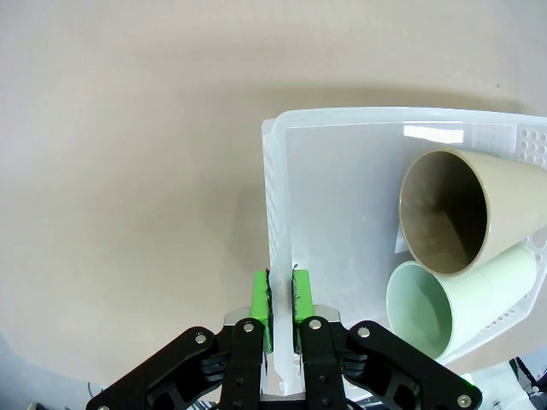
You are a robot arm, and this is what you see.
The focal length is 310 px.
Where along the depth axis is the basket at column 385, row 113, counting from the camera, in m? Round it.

Around 0.17 meters.

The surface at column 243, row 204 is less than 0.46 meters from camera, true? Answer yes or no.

Yes.

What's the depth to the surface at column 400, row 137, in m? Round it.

Around 0.22 meters.

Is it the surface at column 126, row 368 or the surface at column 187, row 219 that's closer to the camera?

The surface at column 187, row 219.

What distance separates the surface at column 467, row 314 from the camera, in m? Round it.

Around 0.18 meters.

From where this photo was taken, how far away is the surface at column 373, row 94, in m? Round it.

Around 0.23 meters.

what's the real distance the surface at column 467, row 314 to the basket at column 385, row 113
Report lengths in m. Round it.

Around 0.15 meters.

